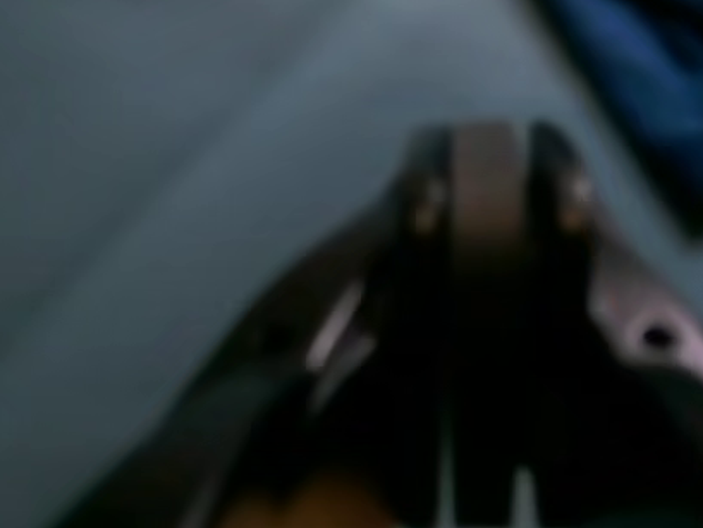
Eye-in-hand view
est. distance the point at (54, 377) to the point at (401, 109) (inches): 4.5
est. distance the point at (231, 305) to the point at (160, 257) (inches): 0.7
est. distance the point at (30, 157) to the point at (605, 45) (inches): 6.9
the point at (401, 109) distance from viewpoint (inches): 10.0
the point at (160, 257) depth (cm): 21.0
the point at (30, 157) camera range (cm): 20.4
